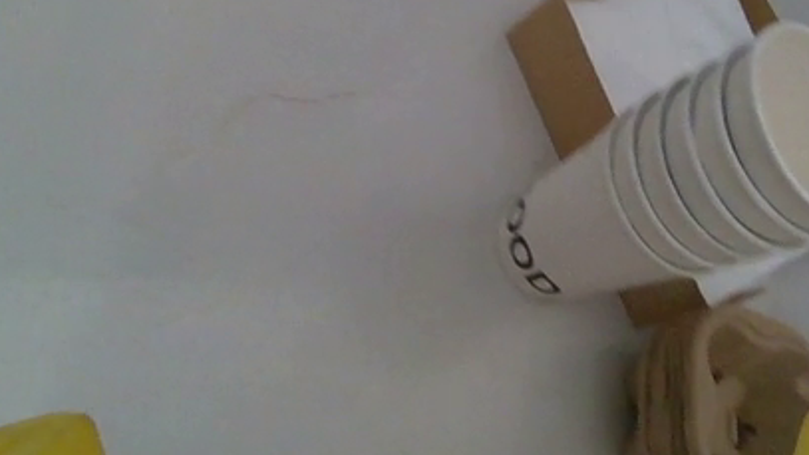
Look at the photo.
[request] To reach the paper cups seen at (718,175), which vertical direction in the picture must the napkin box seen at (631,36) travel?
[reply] down
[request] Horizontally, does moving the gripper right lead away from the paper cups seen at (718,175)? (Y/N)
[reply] N
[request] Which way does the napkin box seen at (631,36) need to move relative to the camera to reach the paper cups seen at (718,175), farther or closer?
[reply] closer
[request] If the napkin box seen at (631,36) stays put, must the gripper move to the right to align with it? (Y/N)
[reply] Y
